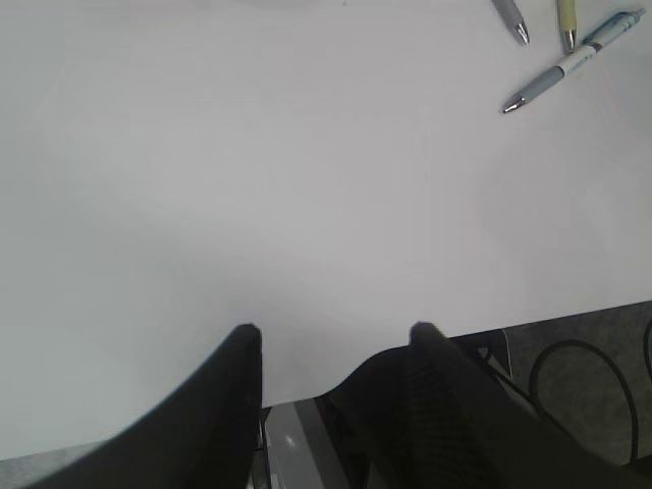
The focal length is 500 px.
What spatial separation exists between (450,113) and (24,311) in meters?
0.331

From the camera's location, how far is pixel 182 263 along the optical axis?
1.153 feet

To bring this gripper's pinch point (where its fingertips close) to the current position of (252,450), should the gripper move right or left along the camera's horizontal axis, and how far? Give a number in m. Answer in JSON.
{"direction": "left", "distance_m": 0.018}

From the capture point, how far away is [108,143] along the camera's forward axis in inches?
13.45

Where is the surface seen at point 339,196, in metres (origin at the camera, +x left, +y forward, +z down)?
(-0.010, 0.370, -0.024)

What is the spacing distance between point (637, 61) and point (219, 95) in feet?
1.099

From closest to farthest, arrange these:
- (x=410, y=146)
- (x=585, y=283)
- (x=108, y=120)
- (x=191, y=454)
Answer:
1. (x=191, y=454)
2. (x=108, y=120)
3. (x=410, y=146)
4. (x=585, y=283)

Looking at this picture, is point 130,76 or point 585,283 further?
point 585,283

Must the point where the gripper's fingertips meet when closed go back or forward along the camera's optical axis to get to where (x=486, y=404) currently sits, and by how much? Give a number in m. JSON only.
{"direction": "back", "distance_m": 0.038}

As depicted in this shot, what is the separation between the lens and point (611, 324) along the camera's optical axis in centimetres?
138.1

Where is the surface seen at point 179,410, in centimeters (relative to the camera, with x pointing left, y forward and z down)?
(2.4, 8.2, 2.9)

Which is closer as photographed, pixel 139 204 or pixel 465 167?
pixel 139 204

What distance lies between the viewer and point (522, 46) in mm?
393

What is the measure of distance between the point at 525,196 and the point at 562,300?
89 mm

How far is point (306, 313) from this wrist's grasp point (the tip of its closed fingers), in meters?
0.250

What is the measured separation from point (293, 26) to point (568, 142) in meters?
0.232

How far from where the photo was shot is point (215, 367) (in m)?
0.095

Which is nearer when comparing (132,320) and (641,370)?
(132,320)

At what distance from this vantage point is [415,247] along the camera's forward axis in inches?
15.00

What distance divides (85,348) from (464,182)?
0.297 metres

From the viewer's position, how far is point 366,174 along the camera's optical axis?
1.224 feet

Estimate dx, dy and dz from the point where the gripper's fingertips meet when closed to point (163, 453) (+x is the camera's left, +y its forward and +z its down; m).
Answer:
(0.024, -0.051, -0.001)

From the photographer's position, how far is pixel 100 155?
341 mm

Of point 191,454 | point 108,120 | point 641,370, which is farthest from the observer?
point 641,370

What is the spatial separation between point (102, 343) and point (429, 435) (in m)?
0.300

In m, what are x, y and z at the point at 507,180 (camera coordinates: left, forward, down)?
(-0.142, 0.393, -0.037)

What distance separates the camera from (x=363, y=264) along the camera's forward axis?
1.228 ft
